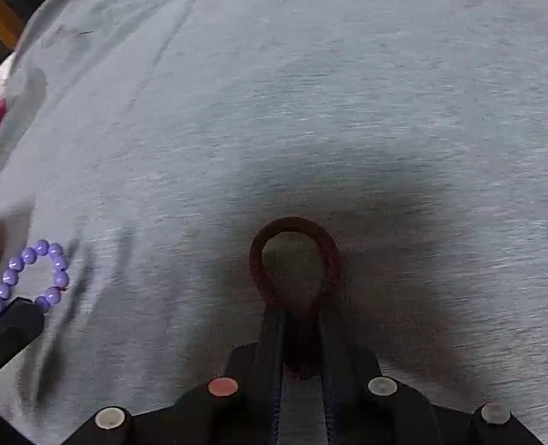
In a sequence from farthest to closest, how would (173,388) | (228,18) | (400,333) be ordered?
1. (228,18)
2. (173,388)
3. (400,333)

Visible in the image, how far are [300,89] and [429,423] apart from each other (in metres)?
0.175

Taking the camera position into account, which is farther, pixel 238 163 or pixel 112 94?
pixel 112 94

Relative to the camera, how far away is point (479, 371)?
0.326ft

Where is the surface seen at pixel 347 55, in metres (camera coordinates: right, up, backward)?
(0.041, 0.096, -0.193)

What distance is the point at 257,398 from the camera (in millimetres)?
78

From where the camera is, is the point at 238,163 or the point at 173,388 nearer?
the point at 173,388

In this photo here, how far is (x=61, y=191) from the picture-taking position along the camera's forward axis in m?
0.272

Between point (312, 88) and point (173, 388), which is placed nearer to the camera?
point (173, 388)

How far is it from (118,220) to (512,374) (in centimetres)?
21.4

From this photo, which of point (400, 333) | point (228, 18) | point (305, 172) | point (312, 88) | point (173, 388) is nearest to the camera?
point (400, 333)

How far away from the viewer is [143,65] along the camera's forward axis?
1.035 ft

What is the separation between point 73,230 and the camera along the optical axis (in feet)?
0.767

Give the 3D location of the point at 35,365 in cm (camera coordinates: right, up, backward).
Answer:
(-15.9, -9.5, -19.4)

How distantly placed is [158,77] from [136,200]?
131 mm

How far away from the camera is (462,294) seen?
114 mm

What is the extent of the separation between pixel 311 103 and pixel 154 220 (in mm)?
105

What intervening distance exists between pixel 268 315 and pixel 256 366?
2.6cm

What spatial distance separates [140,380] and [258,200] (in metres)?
0.102

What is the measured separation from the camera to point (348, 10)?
0.216 m

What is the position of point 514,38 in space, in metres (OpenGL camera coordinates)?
(0.129, 0.101, -0.150)

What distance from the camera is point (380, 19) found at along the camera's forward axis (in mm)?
198

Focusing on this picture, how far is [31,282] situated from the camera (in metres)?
0.239
